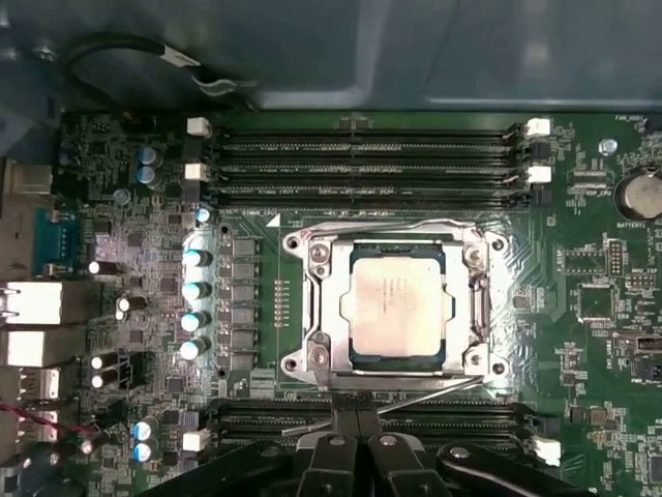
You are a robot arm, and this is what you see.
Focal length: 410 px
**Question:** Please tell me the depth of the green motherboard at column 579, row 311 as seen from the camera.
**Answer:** about 0.186 m

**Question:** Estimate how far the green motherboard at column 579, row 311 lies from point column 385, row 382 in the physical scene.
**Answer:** about 0.095 m

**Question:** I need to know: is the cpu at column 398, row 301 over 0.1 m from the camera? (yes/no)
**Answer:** yes

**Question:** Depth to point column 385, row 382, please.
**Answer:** about 0.185 m

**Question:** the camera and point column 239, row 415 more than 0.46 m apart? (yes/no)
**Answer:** no

